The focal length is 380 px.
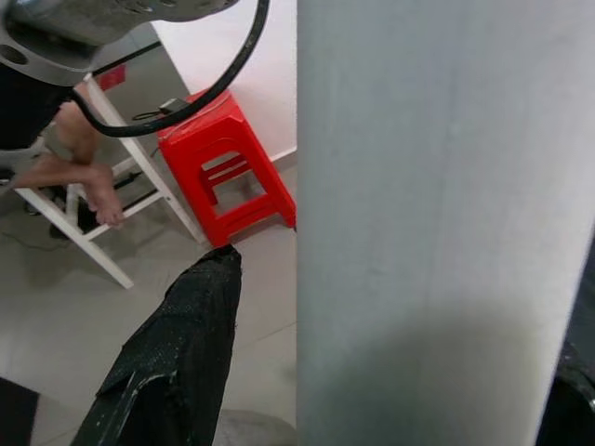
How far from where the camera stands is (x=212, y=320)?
0.246ft

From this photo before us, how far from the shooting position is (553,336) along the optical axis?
2.28 inches

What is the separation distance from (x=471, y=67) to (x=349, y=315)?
0.040 m

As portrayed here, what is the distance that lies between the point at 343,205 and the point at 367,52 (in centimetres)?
2.2

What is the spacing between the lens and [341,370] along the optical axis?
0.063 metres

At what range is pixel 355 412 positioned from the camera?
2.47 inches

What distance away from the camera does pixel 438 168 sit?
0.167 feet

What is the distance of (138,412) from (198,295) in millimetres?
25

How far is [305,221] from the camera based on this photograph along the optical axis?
0.063 m

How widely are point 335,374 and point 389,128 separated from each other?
4.2 cm

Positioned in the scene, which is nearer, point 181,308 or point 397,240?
point 397,240

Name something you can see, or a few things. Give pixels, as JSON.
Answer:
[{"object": "red stool", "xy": [228, 167]}]

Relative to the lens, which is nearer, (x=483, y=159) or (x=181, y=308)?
(x=483, y=159)

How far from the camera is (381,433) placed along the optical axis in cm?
6.2

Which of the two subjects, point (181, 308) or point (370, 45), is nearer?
point (370, 45)

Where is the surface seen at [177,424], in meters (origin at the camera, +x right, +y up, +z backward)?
(-0.019, -0.035, -0.061)

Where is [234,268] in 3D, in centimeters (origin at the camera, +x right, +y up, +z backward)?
(-1.5, -1.4, -9.8)

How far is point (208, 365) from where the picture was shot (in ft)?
0.236
